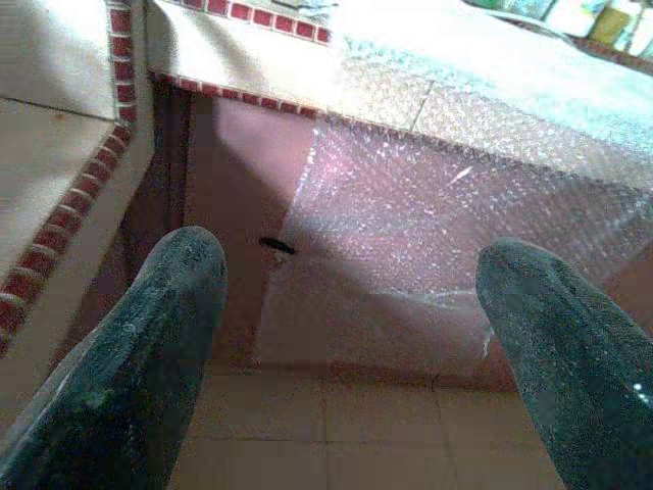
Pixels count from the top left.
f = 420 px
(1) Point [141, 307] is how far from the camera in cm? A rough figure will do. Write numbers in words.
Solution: Seven centimetres
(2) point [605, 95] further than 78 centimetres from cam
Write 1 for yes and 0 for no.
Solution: 0
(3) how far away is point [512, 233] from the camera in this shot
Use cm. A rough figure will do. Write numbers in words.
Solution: Forty-nine centimetres
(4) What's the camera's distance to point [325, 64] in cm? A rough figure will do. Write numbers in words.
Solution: Thirty-four centimetres
